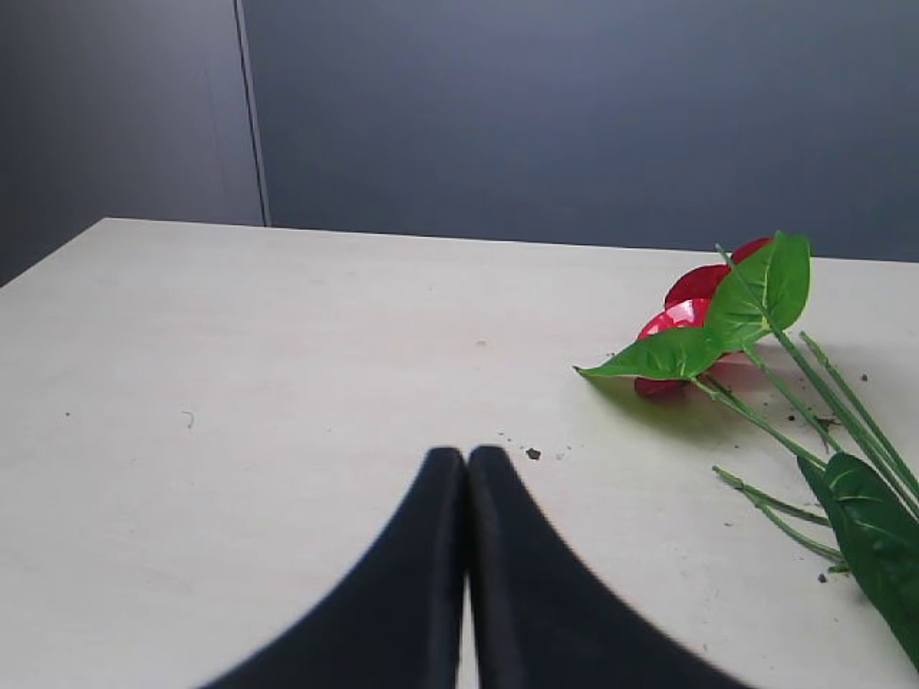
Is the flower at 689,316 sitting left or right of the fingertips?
right
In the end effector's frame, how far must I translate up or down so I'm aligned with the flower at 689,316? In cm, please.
down: 9.7 cm
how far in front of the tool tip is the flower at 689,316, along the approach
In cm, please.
34.3 cm
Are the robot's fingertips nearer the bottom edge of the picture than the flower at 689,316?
yes
